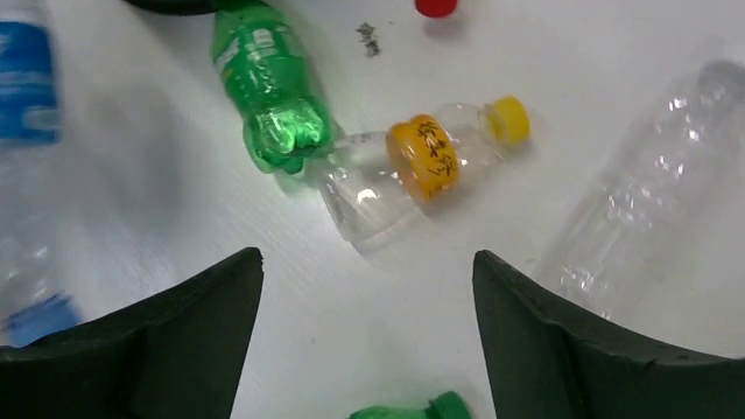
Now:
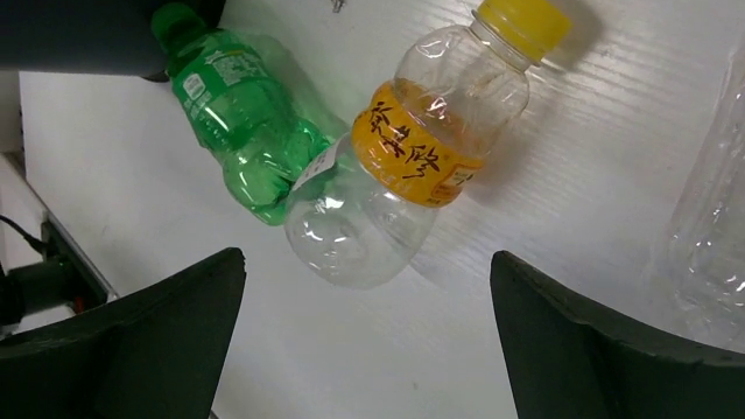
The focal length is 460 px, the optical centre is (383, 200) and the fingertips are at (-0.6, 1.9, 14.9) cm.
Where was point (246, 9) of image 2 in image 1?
[286, 10]
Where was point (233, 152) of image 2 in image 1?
[272, 103]
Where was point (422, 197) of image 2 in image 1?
[428, 188]
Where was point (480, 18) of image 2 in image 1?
[489, 110]
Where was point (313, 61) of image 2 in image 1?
[332, 76]
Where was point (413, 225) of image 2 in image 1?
[391, 212]
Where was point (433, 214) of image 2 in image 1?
[408, 208]
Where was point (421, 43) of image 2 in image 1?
[456, 104]
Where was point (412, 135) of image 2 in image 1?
[446, 148]
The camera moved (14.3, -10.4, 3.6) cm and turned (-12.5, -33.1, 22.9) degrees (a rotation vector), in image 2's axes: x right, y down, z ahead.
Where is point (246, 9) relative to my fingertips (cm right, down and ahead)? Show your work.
In image 1: (286, 10)
Lens distortion: small
With the camera's turn undone = (286, 10) rotated by (12.5, 33.1, -22.9) degrees = (459, -115)
Parallax in x = 459 - 246 = 213 px
Pixels from centre = 459 - 383 = 76 px
Depth = (focal length * move right - pixels from centre * move ahead) / parallax = (460 * 14.3 - 76 * 3.6) / 213 = (6578 - 273.6) / 213 = 6304.4 / 213 = 29.6 cm
Right of the camera = (x - centre x) * depth / focal length = (246 - 383) * 29.6 / 460 = -8.8 cm
Down from the camera = (y - centre y) * depth / focal length = (9 - 200) * 29.6 / 460 = -12.3 cm
Offset = (right, down, depth) - fingertips = (-8.8, -12.3, 29.6) - (-0.6, 1.9, 14.9) = (-8.2, -14.2, 14.7) cm
If I closed now, would that point be between the fingertips? no
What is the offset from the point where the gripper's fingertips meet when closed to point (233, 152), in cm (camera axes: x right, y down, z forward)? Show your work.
In image 1: (272, 103)
Lens distortion: small
With the camera's turn undone = (272, 103) rotated by (12.5, 33.1, -22.9) degrees = (487, -9)
Parallax in x = 487 - 233 = 254 px
Pixels from centre = 487 - 383 = 104 px
Depth = (focal length * move right - pixels from centre * move ahead) / parallax = (460 * 14.3 - 104 * 3.6) / 254 = (6578 - 374.4) / 254 = 6203.6 / 254 = 24.4 cm
Right of the camera = (x - centre x) * depth / focal length = (233 - 383) * 24.4 / 460 = -8.0 cm
Down from the camera = (y - centre y) * depth / focal length = (152 - 200) * 24.4 / 460 = -2.5 cm
Offset = (right, down, depth) - fingertips = (-8.0, -2.5, 24.4) - (-0.6, 1.9, 14.9) = (-7.4, -4.4, 9.5) cm
If I closed now, would that point be between the fingertips? no
